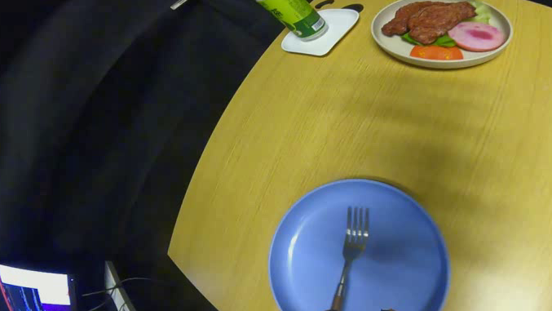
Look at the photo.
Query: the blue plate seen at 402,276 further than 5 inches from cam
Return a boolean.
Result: True
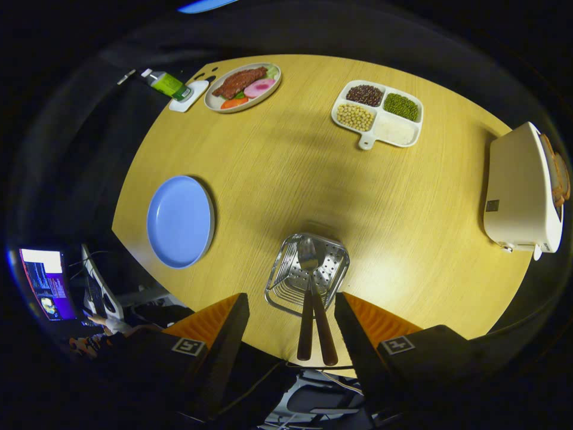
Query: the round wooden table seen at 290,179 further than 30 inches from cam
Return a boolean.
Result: False
